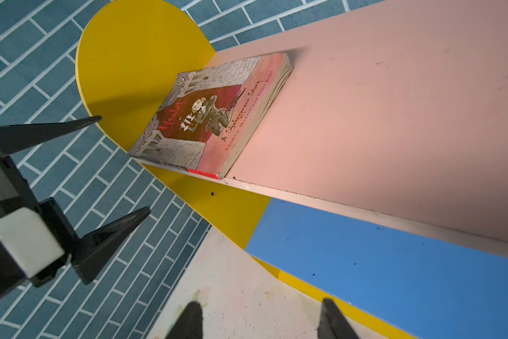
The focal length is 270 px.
The left/right gap between the gripper fingers and the red-pink-grey illustrated cover at pixel (214, 115) measures 4 centimetres left.
The remaining forward travel before the fingers are even with the red-pink-grey illustrated cover at pixel (214, 115) is 20 centimetres.
